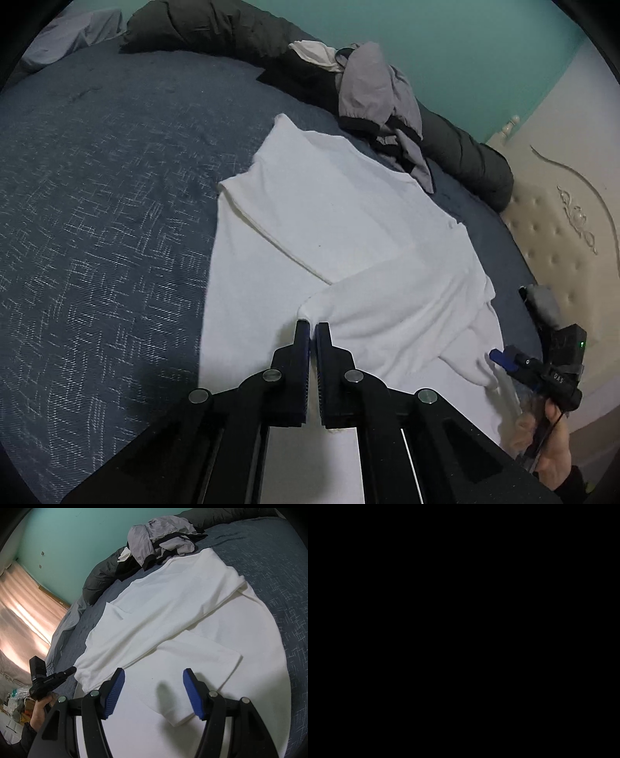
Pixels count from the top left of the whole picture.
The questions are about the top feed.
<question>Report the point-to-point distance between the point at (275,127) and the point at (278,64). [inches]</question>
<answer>12.0 inches</answer>
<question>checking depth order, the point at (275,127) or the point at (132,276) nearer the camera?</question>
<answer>The point at (132,276)</answer>
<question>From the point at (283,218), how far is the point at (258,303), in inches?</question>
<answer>3.2 inches</answer>
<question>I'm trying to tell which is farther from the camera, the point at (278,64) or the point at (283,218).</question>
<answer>The point at (278,64)</answer>
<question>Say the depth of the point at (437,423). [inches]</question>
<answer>2.0 inches</answer>
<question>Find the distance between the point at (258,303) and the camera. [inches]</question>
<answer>6.2 inches</answer>
